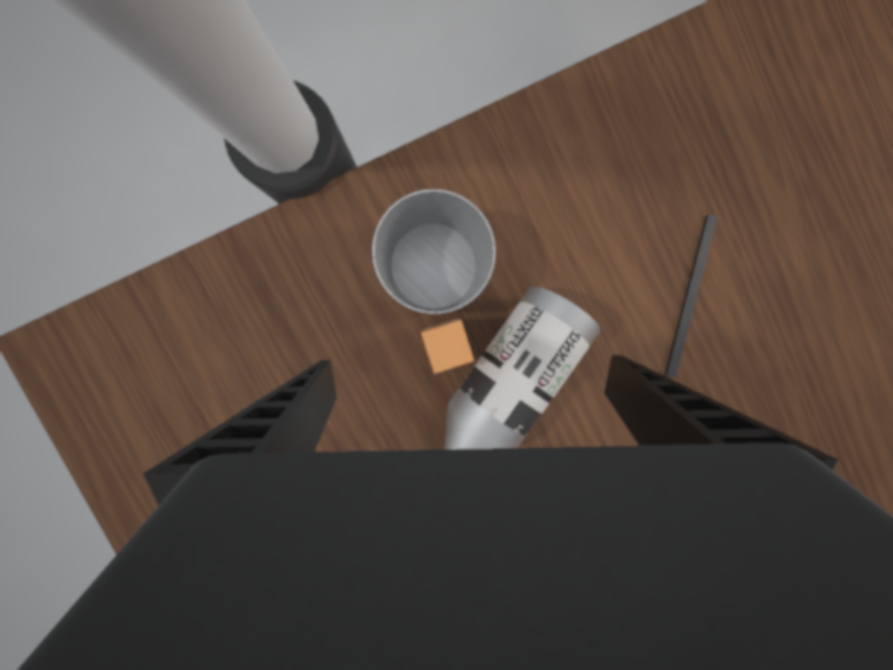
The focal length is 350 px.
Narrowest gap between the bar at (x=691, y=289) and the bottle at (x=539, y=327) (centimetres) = 9.2
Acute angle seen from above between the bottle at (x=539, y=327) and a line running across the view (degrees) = 55
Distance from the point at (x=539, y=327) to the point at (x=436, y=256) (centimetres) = 11.1
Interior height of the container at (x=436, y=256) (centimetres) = 6.5
